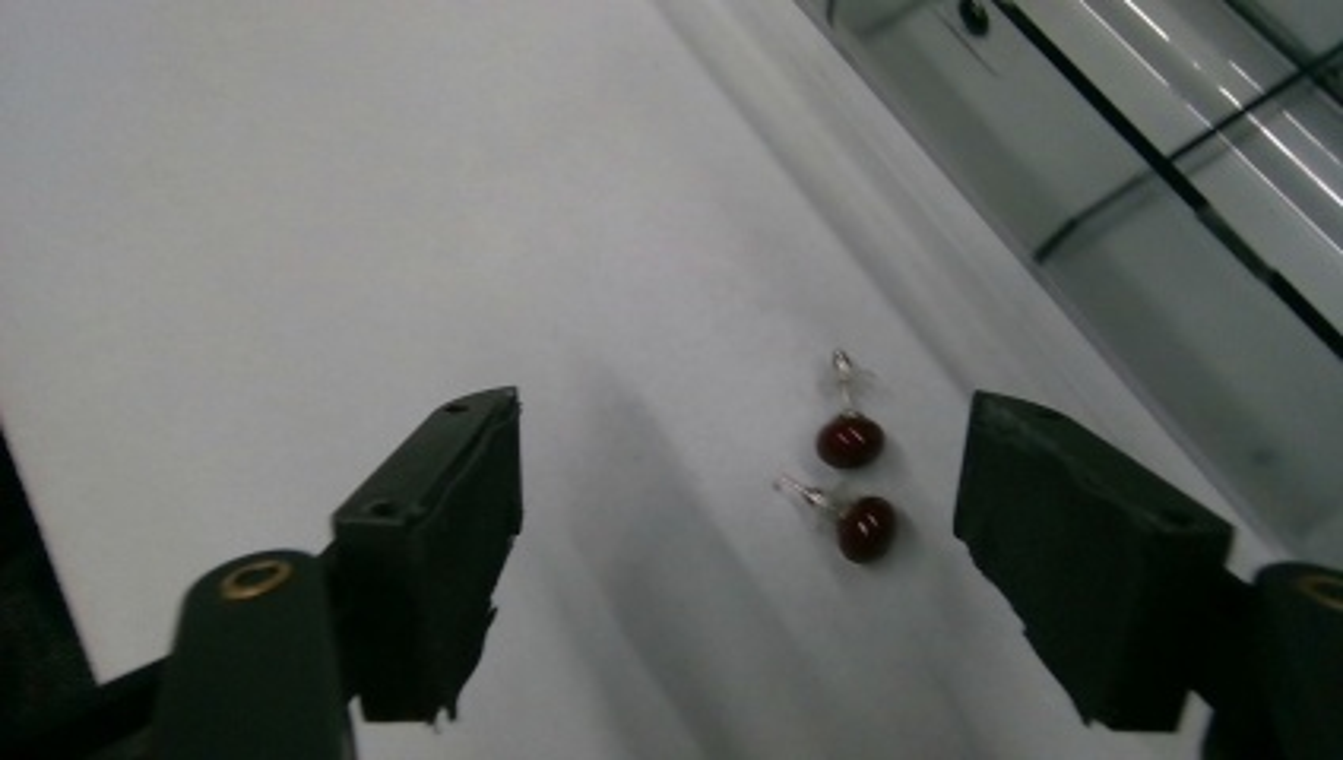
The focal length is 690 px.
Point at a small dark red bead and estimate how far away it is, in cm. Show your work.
Position in the image: (850, 438)
Edge pixels: (818, 440), (882, 440)
Apparent span = 882 - 818 = 64 px
Physical span: about 1.0 cm
Distance = focal length * physical span / apparent span = 690 * 1.0 / 64 = 10.8 cm
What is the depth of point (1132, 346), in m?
0.12
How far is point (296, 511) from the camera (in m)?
0.13
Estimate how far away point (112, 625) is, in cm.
12.8
